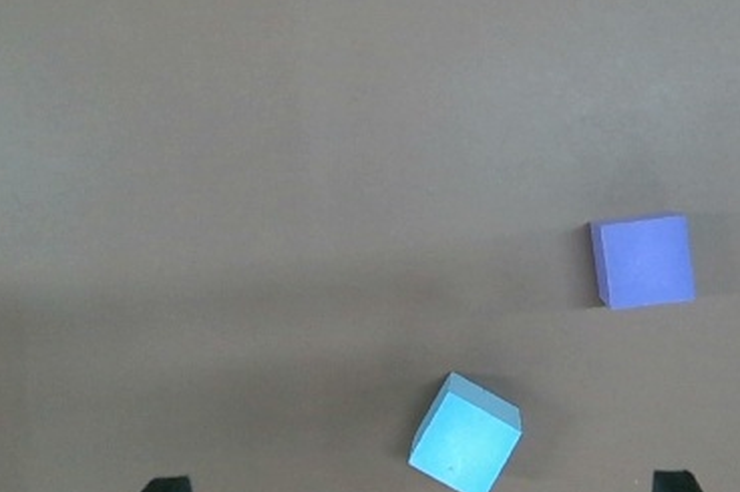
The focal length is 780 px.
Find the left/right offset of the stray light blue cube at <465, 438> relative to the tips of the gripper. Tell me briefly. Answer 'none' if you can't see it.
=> From here, 0.7 centimetres right.
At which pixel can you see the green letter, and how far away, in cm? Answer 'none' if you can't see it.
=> none
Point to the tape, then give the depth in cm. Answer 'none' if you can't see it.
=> none
